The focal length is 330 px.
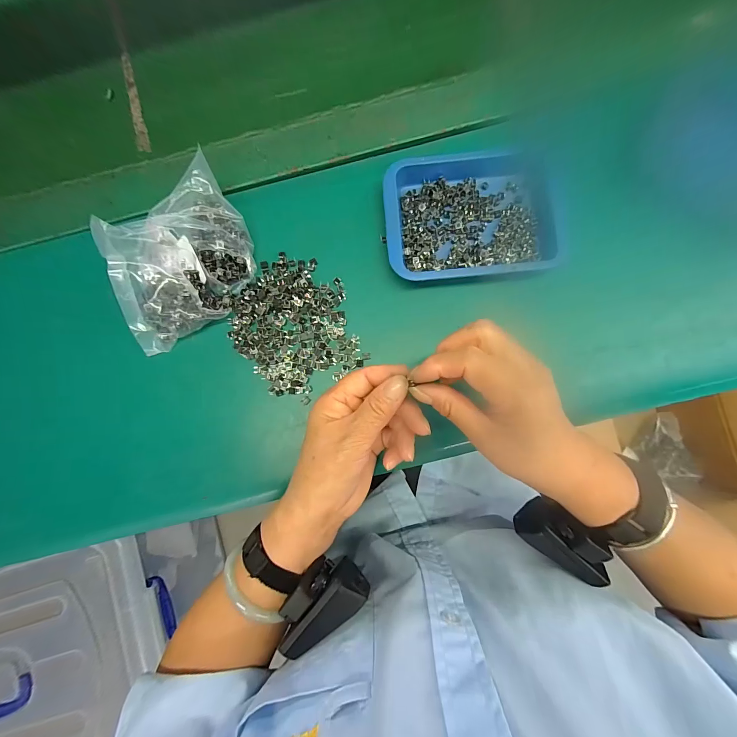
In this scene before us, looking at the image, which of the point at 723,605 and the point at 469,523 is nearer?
the point at 723,605

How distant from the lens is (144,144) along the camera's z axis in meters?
0.354

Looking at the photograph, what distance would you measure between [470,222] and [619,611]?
32.1cm

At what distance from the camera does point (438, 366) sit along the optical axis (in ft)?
0.668

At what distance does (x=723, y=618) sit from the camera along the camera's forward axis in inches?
8.70

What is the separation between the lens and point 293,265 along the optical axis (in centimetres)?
32.0

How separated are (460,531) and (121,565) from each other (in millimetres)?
694

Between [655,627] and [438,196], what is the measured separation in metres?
0.363

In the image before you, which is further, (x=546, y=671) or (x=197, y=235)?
(x=197, y=235)

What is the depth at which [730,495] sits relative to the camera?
806 millimetres

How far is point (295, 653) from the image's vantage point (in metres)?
0.232

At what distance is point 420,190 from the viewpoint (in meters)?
0.323

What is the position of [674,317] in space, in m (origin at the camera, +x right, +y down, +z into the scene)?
(0.274, -0.046, 0.295)

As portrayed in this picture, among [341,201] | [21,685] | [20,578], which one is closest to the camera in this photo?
[341,201]

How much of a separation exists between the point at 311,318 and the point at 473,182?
8.09 inches

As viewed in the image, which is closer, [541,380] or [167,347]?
[541,380]

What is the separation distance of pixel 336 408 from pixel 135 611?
738 mm

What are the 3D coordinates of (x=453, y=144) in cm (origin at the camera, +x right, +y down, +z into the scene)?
(8.4, -22.2, 32.7)

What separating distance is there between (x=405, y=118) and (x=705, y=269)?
316 millimetres

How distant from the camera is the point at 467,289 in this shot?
1.153ft

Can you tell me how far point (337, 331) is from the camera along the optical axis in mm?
307

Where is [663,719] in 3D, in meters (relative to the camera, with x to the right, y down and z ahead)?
(0.145, 0.173, 0.162)

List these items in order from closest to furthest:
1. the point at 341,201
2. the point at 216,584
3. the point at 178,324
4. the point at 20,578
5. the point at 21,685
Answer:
the point at 216,584
the point at 178,324
the point at 341,201
the point at 21,685
the point at 20,578
